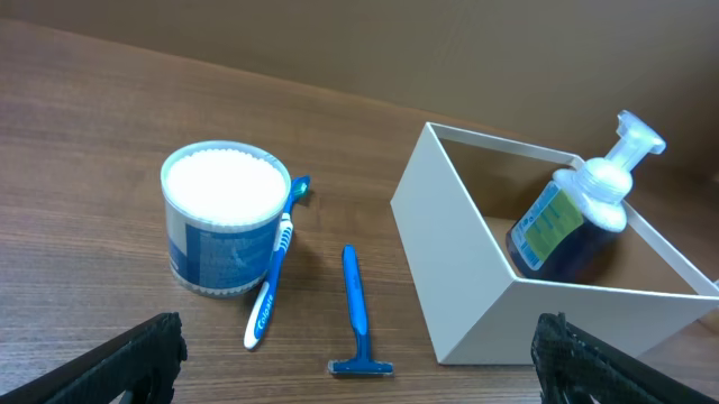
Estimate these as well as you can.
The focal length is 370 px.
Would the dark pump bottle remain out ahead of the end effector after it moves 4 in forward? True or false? True
